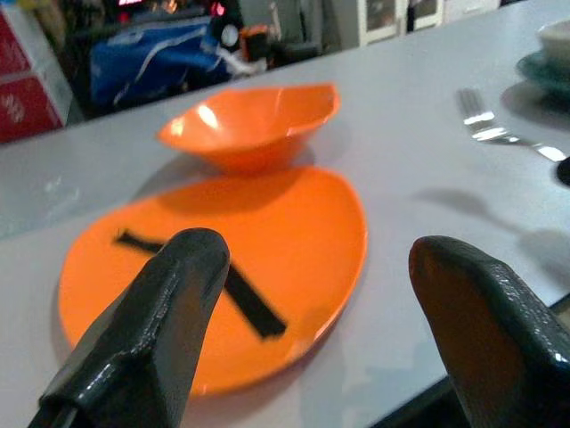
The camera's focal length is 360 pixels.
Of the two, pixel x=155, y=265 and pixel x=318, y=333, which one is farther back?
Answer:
pixel x=318, y=333
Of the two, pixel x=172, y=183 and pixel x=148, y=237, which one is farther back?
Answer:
pixel x=172, y=183
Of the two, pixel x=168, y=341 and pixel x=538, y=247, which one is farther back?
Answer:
pixel x=538, y=247
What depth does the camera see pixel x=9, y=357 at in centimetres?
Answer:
21.8
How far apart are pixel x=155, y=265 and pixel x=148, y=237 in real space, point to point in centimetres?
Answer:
23.6
